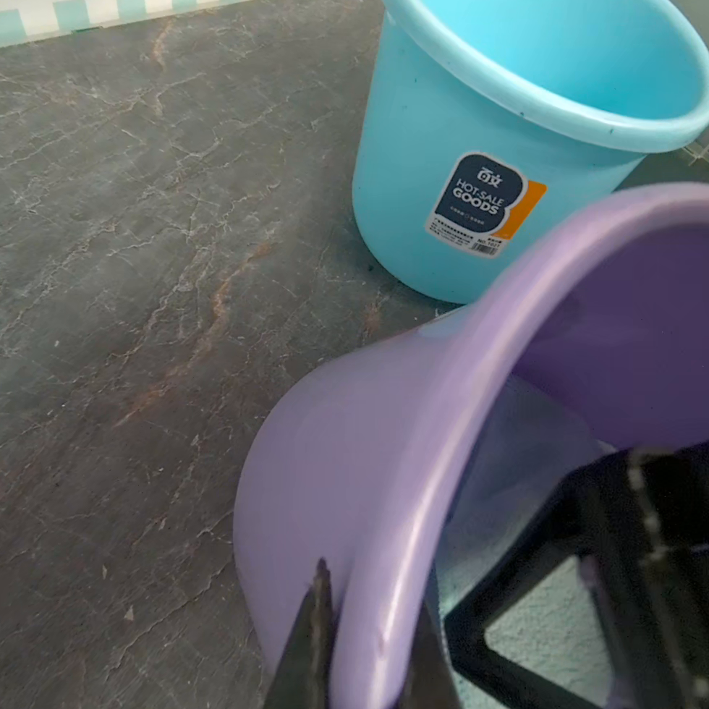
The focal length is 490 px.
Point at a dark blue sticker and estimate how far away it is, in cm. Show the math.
Location: (482, 192)
Endpoints: (465, 228), (498, 162)
Size in the image = √((498 - 465)² + (228 - 162)²) = 74 px
True size ≈ 4.5 cm
Distance = focal length · true size / size in the image = 490 · 4.5 / 74 = 29.8 cm
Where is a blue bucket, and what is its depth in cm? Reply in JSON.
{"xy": [502, 90], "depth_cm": 22.3}
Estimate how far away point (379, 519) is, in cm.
7.1
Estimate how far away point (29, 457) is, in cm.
26.7
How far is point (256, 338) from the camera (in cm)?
33.7
